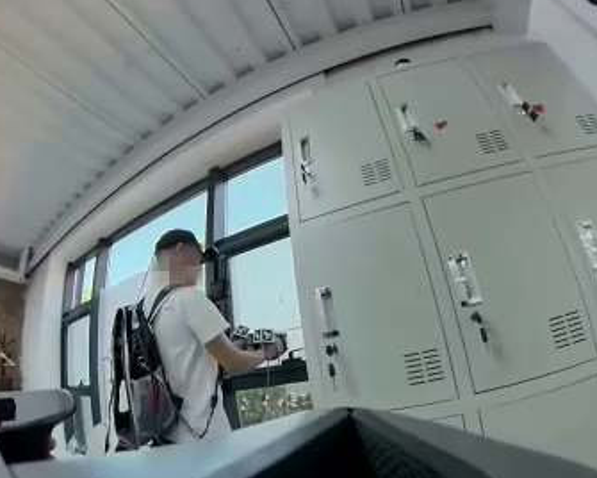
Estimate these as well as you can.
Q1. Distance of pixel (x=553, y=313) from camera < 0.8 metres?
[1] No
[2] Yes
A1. 2

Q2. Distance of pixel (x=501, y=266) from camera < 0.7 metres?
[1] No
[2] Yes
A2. 2

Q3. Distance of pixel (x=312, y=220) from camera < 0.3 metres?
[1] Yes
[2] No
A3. 2

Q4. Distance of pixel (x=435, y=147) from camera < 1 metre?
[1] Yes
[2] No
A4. 1

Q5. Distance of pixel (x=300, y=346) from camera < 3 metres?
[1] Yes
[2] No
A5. 1

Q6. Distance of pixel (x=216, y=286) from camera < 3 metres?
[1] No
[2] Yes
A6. 2

